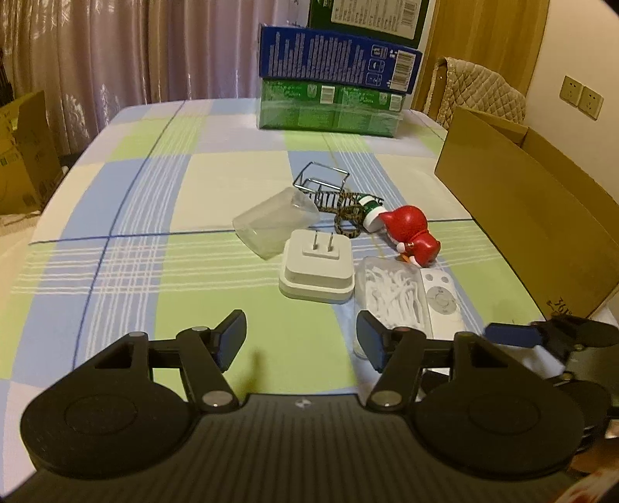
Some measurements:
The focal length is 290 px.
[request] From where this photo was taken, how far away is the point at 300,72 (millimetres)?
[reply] It's 412 millimetres away.
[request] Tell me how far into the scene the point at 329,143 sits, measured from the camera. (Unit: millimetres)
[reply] Roughly 470 millimetres.
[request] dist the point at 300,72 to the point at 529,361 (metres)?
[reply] roughly 0.504 metres
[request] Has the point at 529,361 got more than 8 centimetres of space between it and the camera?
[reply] Yes.
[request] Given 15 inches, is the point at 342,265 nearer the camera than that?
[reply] Yes.
